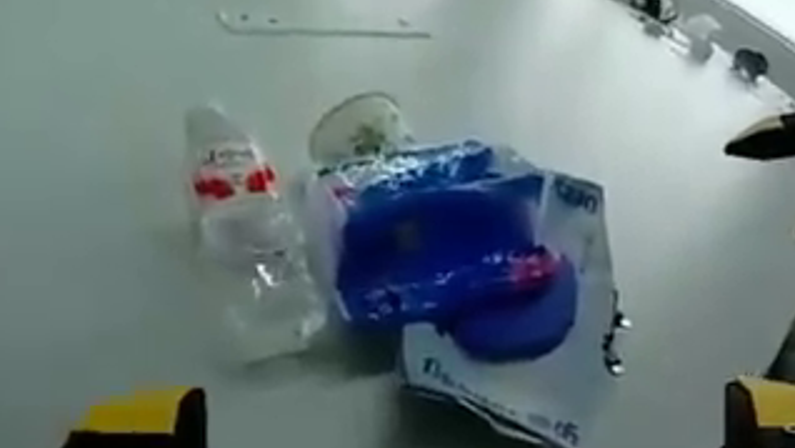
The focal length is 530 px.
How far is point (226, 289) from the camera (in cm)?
25.8
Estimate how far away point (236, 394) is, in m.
0.22
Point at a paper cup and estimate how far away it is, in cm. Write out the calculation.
Location: (363, 126)
Edges: (311, 140), (400, 115)
Span in pixels = sqrt((400 - 311)**2 + (140 - 115)**2) = 92 px
Actual span ~ 6.5 cm
Distance = focal length * actual span / span in pixels = 530 * 6.5 / 92 = 37.4 cm
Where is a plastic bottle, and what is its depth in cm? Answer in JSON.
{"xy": [253, 239], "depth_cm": 25.1}
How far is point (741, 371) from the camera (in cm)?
35.8
